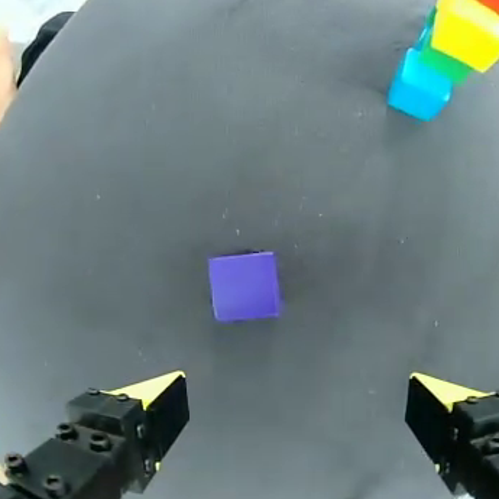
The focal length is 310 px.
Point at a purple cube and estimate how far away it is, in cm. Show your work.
Position in the image: (245, 287)
Endpoints: (211, 290), (277, 283)
Size in pixels = √((277 - 211)² + (290 - 283)²) = 66 px
True size ≈ 3.1 cm
Distance from the camera = focal length × true size / size in pixels = 310 × 3.1 / 66 = 14.6 cm
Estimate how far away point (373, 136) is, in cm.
16.9
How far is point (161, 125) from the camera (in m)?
0.166
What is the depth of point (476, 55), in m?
0.099
